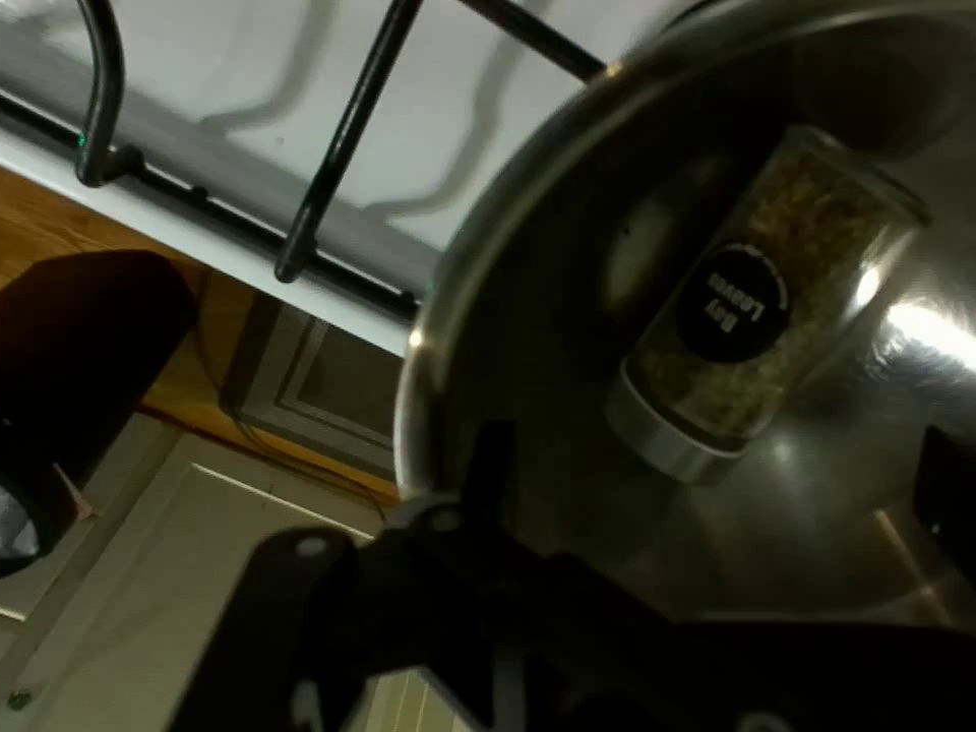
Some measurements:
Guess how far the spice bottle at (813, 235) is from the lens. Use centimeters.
around 18.3cm

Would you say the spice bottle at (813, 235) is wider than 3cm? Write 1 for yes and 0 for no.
1

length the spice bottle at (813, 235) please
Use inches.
around 3.6in

